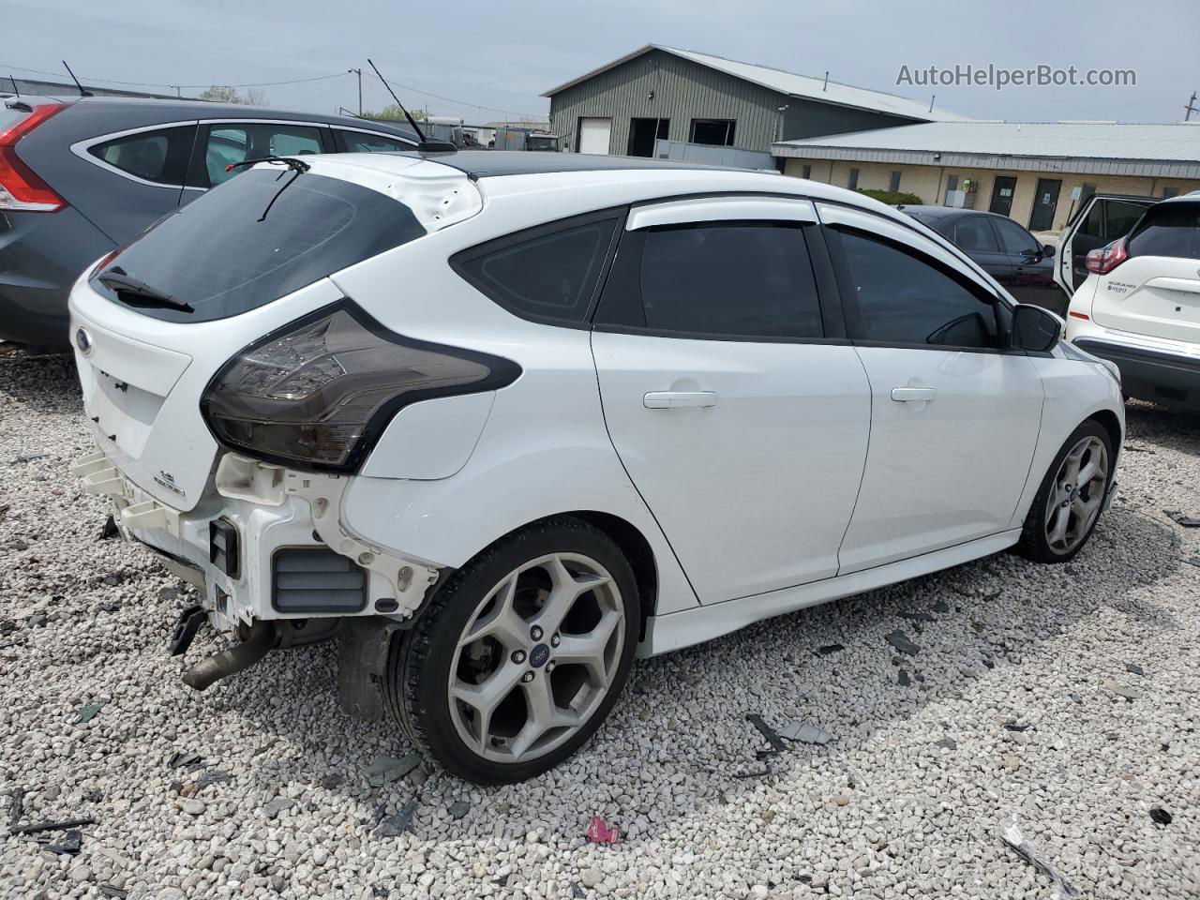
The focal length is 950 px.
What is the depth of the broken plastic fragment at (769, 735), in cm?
314.8
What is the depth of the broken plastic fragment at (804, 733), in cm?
315.9
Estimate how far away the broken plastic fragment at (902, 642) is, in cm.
382.0
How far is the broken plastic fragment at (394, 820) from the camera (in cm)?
259.8
